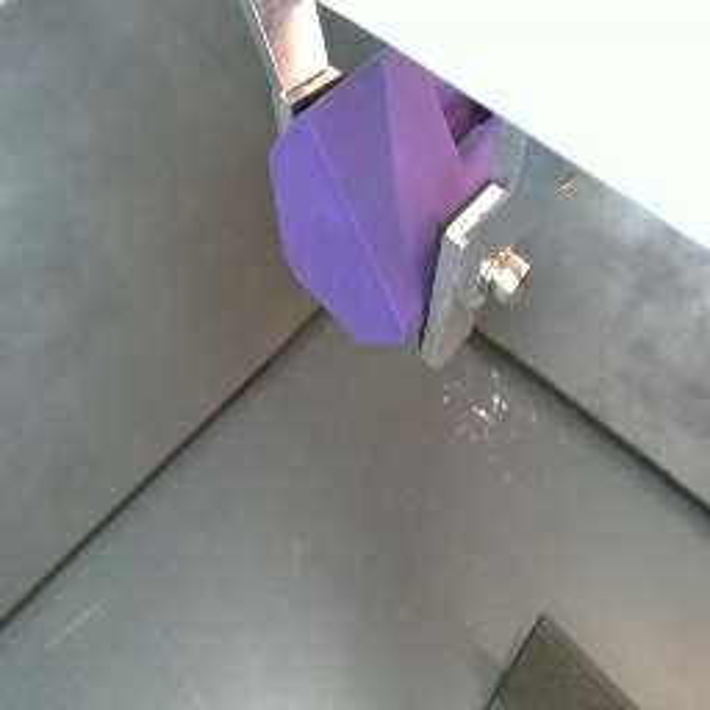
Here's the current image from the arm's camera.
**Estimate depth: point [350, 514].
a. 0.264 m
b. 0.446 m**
a

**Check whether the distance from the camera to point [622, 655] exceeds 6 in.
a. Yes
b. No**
a

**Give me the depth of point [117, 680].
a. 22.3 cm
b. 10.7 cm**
a

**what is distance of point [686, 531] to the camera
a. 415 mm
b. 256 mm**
b

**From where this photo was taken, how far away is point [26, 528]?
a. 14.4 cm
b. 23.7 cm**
b

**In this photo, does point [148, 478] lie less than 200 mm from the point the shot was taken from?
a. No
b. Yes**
a

